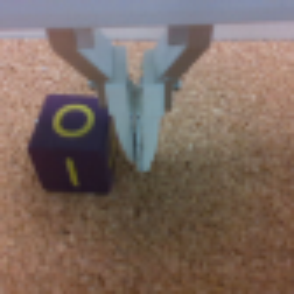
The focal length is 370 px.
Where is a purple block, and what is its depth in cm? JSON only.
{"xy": [68, 145], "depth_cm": 16.5}
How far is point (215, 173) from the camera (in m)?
0.198
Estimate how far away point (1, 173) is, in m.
0.198
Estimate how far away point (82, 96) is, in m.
0.186
